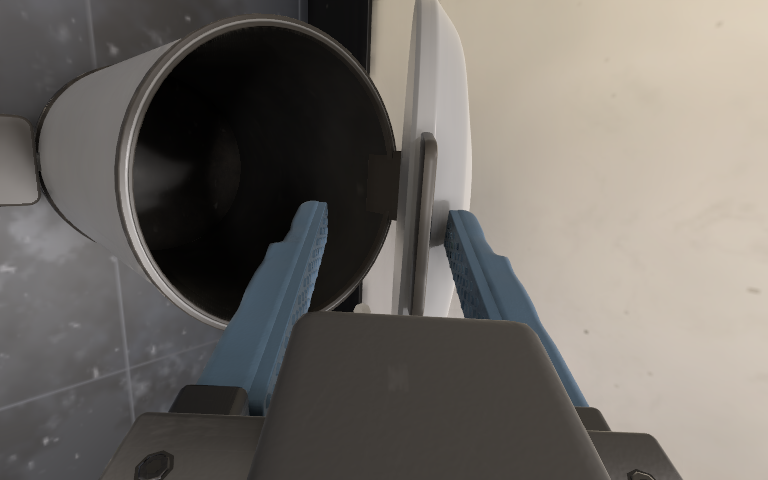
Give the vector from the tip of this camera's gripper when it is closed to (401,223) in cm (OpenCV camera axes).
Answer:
(0.8, -0.2, 5.0)

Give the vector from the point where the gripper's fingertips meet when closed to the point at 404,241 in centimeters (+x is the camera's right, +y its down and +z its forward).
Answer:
(0.7, 0.8, -0.1)

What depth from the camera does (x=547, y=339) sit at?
9.6 centimetres

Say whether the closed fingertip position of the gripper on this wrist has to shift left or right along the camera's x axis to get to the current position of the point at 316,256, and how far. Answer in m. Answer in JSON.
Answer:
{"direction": "left", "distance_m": 0.024}

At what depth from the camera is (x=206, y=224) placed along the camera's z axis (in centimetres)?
59.4

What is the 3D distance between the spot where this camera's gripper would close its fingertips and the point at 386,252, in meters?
0.471

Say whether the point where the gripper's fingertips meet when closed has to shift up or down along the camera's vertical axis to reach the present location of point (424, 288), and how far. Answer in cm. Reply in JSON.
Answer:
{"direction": "down", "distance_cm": 2.5}

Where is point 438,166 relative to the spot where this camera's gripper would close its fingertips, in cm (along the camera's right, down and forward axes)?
(2.1, -2.3, -0.5)

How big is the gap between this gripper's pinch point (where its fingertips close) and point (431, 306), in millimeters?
46

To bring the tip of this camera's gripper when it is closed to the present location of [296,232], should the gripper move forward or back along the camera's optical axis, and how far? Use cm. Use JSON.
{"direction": "back", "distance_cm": 3.2}

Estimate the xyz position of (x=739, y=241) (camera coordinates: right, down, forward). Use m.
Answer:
(0.309, 0.001, 0.345)

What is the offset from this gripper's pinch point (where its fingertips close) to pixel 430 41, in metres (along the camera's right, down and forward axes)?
(0.019, -0.081, 0.007)

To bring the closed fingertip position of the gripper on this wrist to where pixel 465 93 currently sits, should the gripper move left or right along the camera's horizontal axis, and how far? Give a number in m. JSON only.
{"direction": "right", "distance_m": 0.037}

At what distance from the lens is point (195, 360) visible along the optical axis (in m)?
0.648

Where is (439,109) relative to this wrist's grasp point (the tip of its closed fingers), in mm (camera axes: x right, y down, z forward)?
(22, -47, -3)

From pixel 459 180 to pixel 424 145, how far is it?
0.133 feet

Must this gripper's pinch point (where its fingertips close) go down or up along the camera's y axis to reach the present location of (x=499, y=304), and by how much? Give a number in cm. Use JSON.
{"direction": "down", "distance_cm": 2.4}

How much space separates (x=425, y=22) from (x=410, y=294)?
4.92 inches

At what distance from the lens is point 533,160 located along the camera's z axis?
458 mm

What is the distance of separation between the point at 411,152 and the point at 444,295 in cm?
7.0
